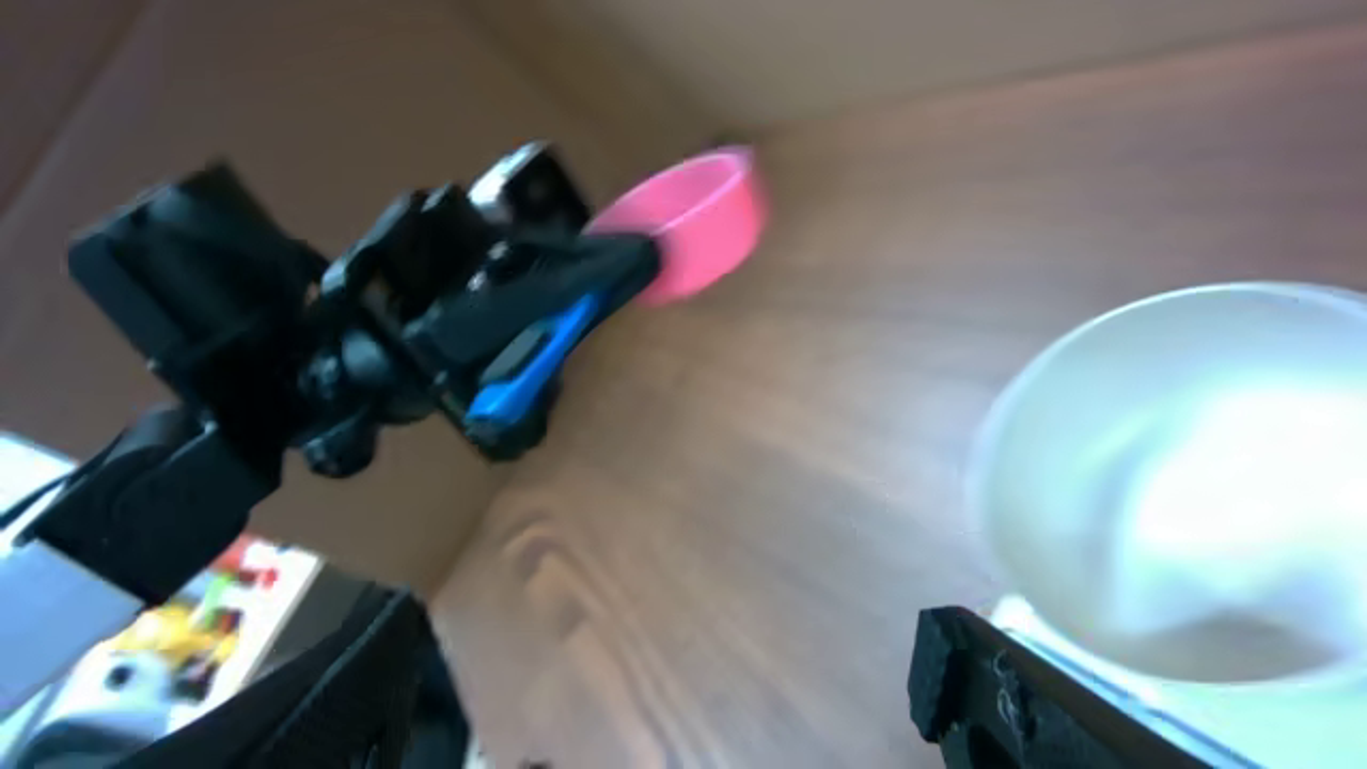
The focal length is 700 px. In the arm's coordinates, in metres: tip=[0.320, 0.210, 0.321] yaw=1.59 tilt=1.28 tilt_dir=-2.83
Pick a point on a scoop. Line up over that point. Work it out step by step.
Scoop: at (695, 221)
Spot straight below the gripper: below the image
Gap right in the image ≈ -0.024 m
Gap up in the image ≈ 0.153 m
Image right, in the arm's axes = (cos(yaw), sin(yaw)) = (cos(1.59), sin(1.59)) = (-0.019, 1.000)
Image up, in the arm's axes = (-sin(yaw), cos(yaw)) = (-1.000, -0.019)
Move = gap right × image right + gap up × image up = -0.024 × (-0.019, 1.000) + 0.153 × (-1.000, -0.019) = (-0.153, -0.027) m
Target = tip + move = (0.320, 0.210) + (-0.153, -0.027) = (0.167, 0.183) m
Distance to move = √((-0.153)² + (-0.027)²) = 0.155 m
Lined up already (within 0.02 m)? 0.155 ≥ 0.02, so no
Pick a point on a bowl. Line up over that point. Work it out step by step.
Bowl: at (1197, 471)
Spot straight below the gripper: below the image
Gap right in the image ≈ 0.054 m
Gap up in the image ≈ 0.148 m
Image right, in the arm's axes = (cos(yaw), sin(yaw)) = (cos(1.59), sin(1.59)) = (-0.019, 1.000)
Image up, in the arm's axes = (-sin(yaw), cos(yaw)) = (-1.000, -0.019)
Move = gap right × image right + gap up × image up = 0.054 × (-0.019, 1.000) + 0.148 × (-1.000, -0.019) = (-0.149, 0.051) m
Target = tip + move = (0.320, 0.210) + (-0.149, 0.051) = (0.171, 0.261) m
Distance to move = √((-0.149)² + 0.051²) = 0.157 m
Lined up already (within 0.02 m)? 0.157 ≥ 0.02, so no
